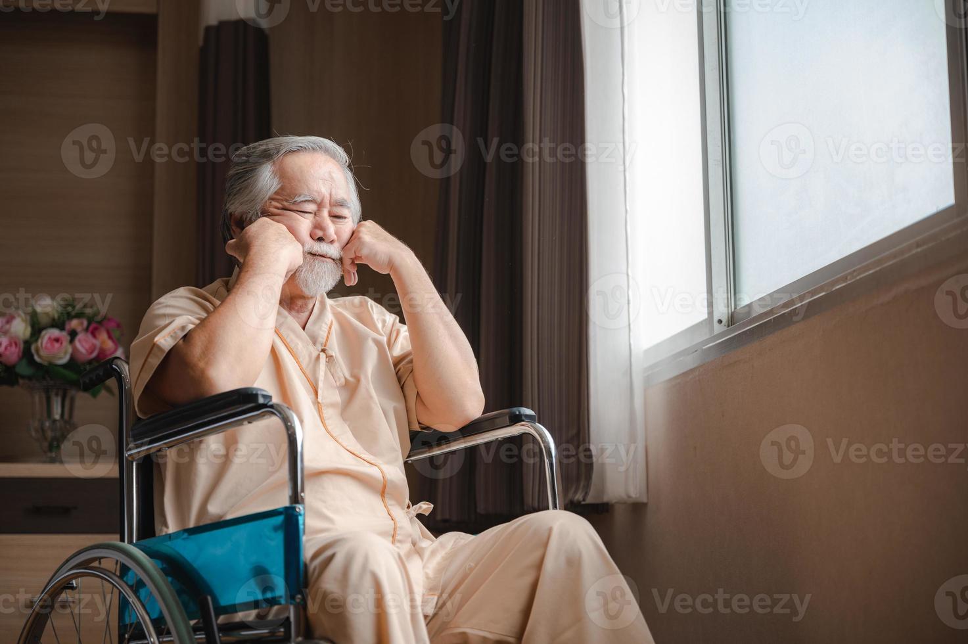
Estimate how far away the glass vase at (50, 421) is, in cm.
287.3
